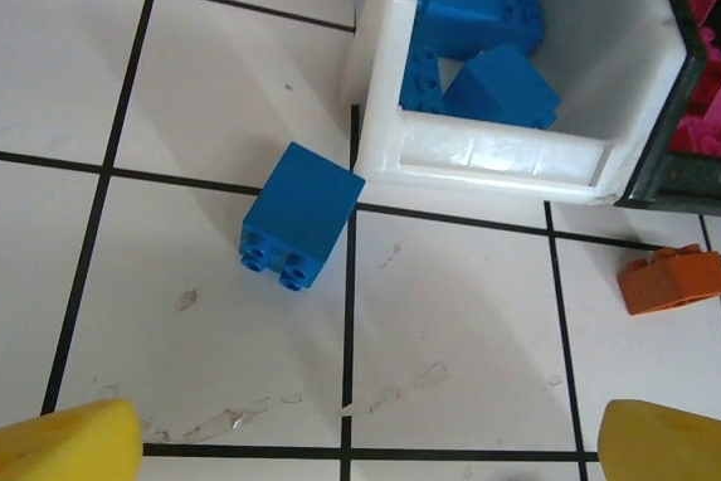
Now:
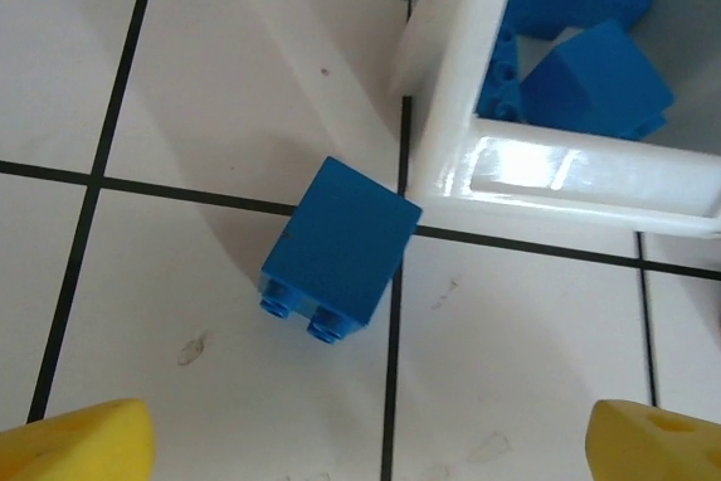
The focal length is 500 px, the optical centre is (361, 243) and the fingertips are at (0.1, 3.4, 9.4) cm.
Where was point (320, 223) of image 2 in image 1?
[286, 189]
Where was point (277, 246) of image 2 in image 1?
[254, 206]
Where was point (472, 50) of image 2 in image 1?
[393, 59]
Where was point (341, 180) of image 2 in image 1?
[302, 159]
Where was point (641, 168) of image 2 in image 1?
[531, 147]
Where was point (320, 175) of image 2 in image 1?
[285, 156]
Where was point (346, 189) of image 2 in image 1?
[306, 165]
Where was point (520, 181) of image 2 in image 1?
[439, 158]
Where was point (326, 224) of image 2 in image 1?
[291, 190]
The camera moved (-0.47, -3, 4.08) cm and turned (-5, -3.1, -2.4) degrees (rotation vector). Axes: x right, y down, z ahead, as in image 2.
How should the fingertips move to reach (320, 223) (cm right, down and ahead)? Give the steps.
Match in image 1: (286, 189)
Lens distortion: small
With the camera's turn undone = (286, 189) rotated by (5, 3.1, 2.4) degrees = (316, 142)
Shift in y = 142 - 223 = -81 px
Pixels from centre = 142 - 243 = -101 px
Depth = (focal length * move down - pixels from centre * move ahead) / shift = (500 * (-3) - (-101) * 4.08) / (-81) = (-1500 - (-412.08)) / (-81) = -1087.92 / (-81) = 13.4 cm
Right of the camera = (x - centre x) * depth / focal length = (320 - 361) * 13.4 / 500 = -1.1 cm
Down from the camera = (y - centre y) * depth / focal length = (223 - 243) * 13.4 / 500 = -0.5 cm
From the fingertips = (right, down, depth) - fingertips = (-1.1, -0.5, 13.4) - (0.1, 3.4, 9.4) = (-1.2, -3.9, 4.0) cm
Would closing now pinch that exact spot? no
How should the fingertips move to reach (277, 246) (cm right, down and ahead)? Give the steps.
Match in image 1: (254, 206)
Lens distortion: small
With the camera's turn undone = (254, 206) rotated by (5, 3.1, 2.4) degrees = (284, 158)
Shift in y = 158 - 246 = -88 px
Pixels from centre = 158 - 243 = -85 px
Depth = (focal length * move down - pixels from centre * move ahead) / shift = (500 * (-3) - (-85) * 4.08) / (-88) = (-1500 - (-346.8)) / (-88) = -1153.2 / (-88) = 13.1 cm
Right of the camera = (x - centre x) * depth / focal length = (277 - 361) * 13.1 / 500 = -2.2 cm
Down from the camera = (y - centre y) * depth / focal length = (246 - 243) * 13.1 / 500 = 0.1 cm
From the fingertips = (right, down, depth) - fingertips = (-2.2, 0.1, 13.1) - (0.1, 3.4, 9.4) = (-2.3, -3.3, 3.7) cm
Would closing now pinch that exact spot? no
